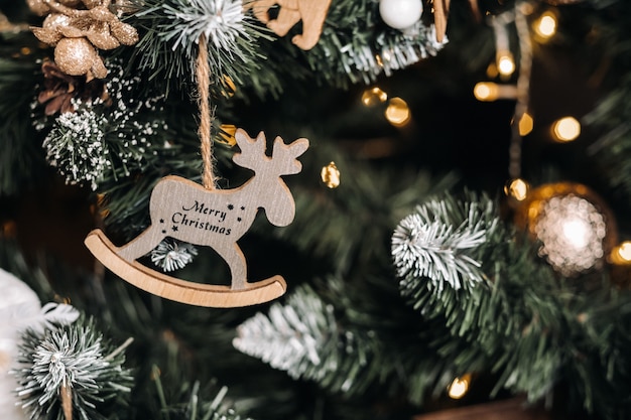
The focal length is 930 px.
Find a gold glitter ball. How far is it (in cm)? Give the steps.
Pixel: (75, 55)
Endpoints: (54, 52), (99, 58)
Size in pixels = sqrt((99 - 54)^2 + (58 - 52)^2) = 45 px
Physical size: about 1.9 cm
Distance from the camera = focal length * physical size / size in pixels = 930 * 1.9 / 45 = 39.3 cm
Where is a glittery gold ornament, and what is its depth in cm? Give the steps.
Pixel: (569, 226)
Endpoints: (531, 191), (605, 260)
Size in pixels = sqrt((605 - 531)^2 + (260 - 191)^2) = 101 px
Physical size: about 5.8 cm
Distance from the camera = focal length * physical size / size in pixels = 930 * 5.8 / 101 = 53.4 cm
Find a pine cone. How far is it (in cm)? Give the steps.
Pixel: (68, 90)
Endpoints: (43, 89), (107, 93)
Size in pixels = sqrt((107 - 43)^2 + (93 - 89)^2) = 64 px
Physical size: about 2.8 cm
Distance from the camera = focal length * physical size / size in pixels = 930 * 2.8 / 64 = 40.7 cm
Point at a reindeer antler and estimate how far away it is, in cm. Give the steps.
Pixel: (278, 153)
Endpoints: (239, 147), (303, 152)
Size in pixels = sqrt((303 - 239)^2 + (152 - 147)^2) = 64 px
Physical size: about 2.8 cm
Distance from the camera = focal length * physical size / size in pixels = 930 * 2.8 / 64 = 40.7 cm
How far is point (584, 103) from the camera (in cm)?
71.6
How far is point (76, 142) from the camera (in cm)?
40.3
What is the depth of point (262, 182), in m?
0.41
